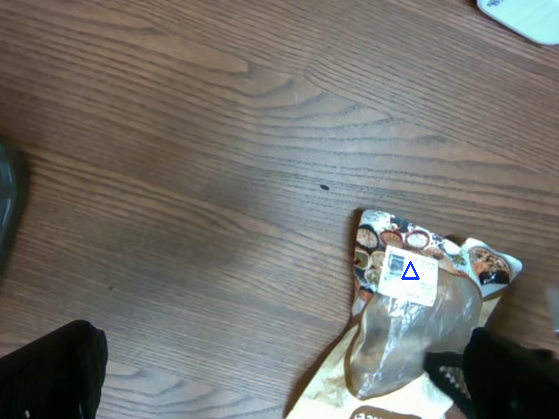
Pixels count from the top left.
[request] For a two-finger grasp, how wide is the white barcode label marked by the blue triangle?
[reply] about 0.056 m
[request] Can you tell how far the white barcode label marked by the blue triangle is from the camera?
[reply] about 0.346 m
